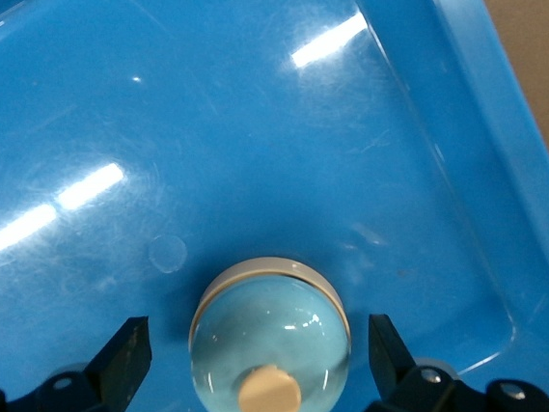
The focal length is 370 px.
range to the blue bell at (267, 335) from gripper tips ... 4 centimetres
